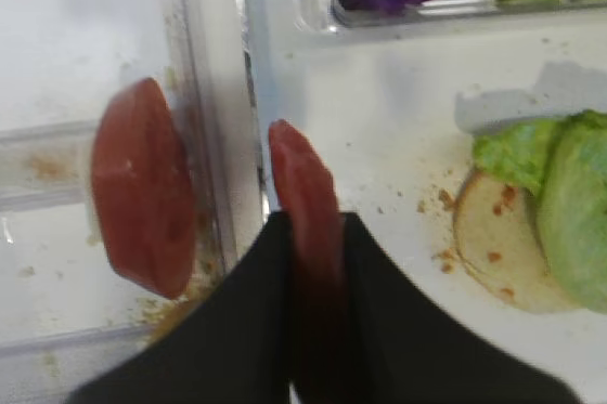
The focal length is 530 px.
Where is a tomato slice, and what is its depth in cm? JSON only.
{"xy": [140, 173], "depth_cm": 16.9}
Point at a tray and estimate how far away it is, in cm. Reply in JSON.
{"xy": [75, 9], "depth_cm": 22.9}
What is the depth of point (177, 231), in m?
0.20
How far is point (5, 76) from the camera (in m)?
0.23
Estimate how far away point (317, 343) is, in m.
0.10
